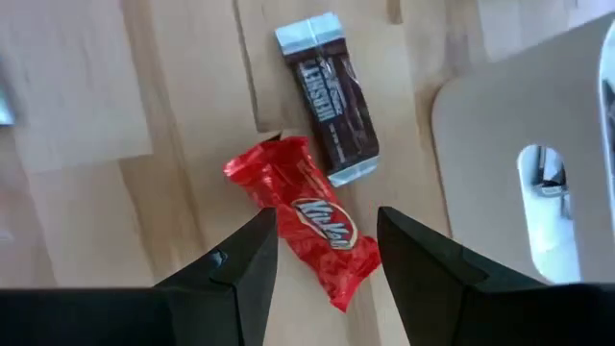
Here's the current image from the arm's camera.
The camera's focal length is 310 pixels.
the red wrapper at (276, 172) left-right relation to gripper	Left.
wrist image vertical delta from the tool axis to the red wrapper	Up by 1.2 cm.
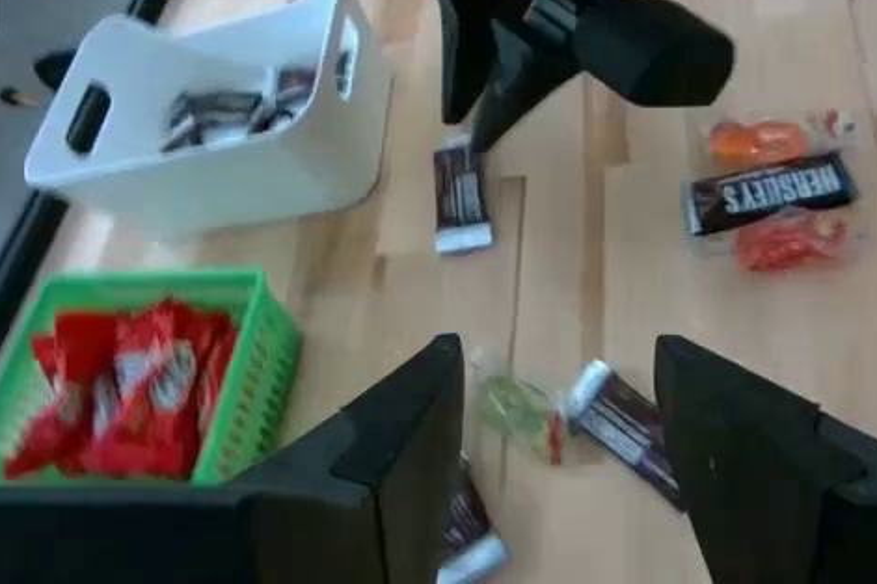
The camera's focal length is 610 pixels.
the green basket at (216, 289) left-right relation to gripper	Left.
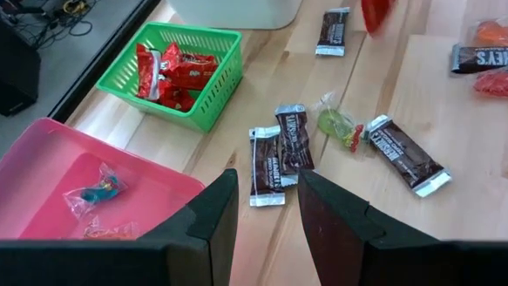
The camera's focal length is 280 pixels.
the green basket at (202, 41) left-right relation to gripper	Left.
